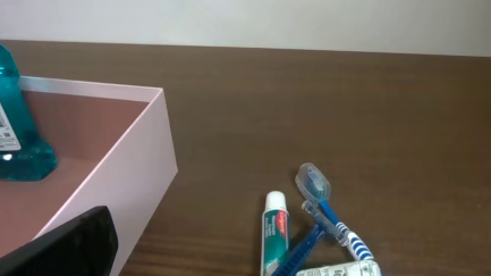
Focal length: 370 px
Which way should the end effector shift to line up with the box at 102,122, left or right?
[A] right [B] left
B
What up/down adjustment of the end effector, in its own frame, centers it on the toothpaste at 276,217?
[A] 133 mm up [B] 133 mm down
B
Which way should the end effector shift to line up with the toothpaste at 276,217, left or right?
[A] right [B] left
B
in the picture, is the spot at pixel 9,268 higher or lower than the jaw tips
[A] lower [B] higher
A
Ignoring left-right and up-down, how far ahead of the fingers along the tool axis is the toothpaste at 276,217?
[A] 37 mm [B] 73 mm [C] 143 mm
C
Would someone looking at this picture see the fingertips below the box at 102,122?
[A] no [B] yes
B
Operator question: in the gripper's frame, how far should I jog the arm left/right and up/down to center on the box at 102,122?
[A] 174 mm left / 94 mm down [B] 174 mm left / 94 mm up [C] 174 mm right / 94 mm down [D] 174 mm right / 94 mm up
A
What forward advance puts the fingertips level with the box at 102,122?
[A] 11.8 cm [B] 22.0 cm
B
